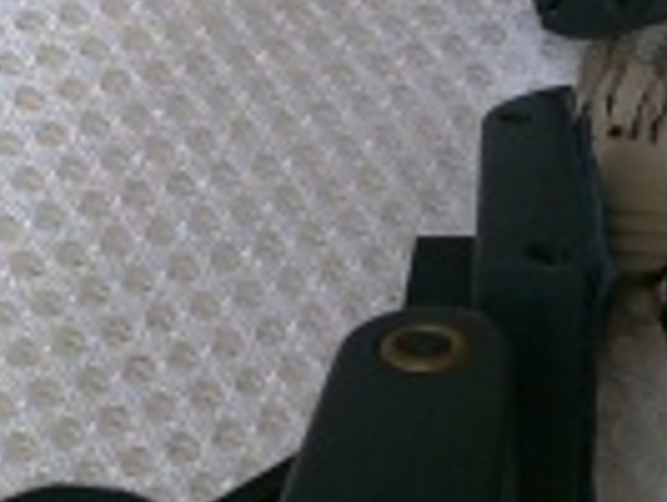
Q1. What's the depth to the point at (493,273)?
A1. It's 0.067 m away.

Q2. which of the point at (7,27) and the point at (619,102) does the camera see from farther away
A2. Looks like the point at (7,27).

Q3. The point at (639,107) or the point at (348,2), which one's closer?
A3. The point at (639,107) is nearer.

Q4. In the actual world, the point at (102,268) is how far from the point at (7,27)?
A4. I get 0.029 m.

Q5. Is the point at (102,268) more distant from the camera than 0.3 m?
A5. no

